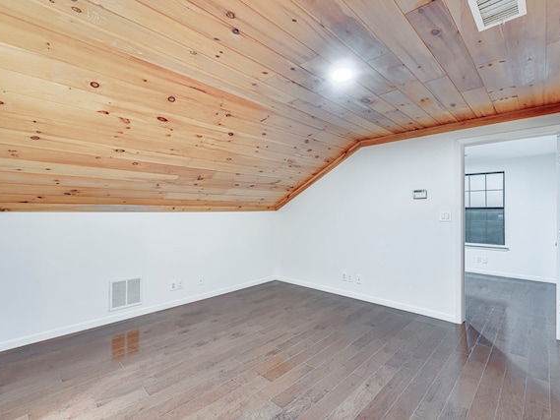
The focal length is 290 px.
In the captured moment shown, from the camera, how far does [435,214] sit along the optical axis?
323 centimetres

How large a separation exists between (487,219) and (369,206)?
332 centimetres

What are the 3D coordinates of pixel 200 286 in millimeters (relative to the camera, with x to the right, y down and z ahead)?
(-1091, 1059, 4079)

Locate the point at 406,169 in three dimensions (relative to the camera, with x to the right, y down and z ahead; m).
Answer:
(1.53, -0.49, 3.46)

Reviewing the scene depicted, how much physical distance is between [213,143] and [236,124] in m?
0.31

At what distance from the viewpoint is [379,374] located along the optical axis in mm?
2182

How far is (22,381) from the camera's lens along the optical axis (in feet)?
7.19

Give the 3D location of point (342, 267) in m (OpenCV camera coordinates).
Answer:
(0.89, 0.81, 4.13)

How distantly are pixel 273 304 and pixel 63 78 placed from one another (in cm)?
311

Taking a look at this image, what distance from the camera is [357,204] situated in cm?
393

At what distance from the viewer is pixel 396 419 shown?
1.71 metres

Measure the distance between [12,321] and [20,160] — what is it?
1.54m

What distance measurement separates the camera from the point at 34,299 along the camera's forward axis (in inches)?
111

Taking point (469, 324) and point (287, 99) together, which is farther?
point (469, 324)

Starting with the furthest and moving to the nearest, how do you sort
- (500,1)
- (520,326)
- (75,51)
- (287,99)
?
(520,326) > (287,99) > (75,51) > (500,1)

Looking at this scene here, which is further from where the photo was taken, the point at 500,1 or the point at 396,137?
the point at 396,137

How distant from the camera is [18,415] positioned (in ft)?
6.03

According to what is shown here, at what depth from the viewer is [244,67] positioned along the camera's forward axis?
186cm

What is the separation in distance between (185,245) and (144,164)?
152 centimetres

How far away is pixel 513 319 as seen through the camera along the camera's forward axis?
3187mm

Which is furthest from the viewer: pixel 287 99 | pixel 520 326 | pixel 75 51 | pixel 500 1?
pixel 520 326

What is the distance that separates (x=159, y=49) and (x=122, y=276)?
2.62 metres

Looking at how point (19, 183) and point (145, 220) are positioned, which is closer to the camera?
point (19, 183)
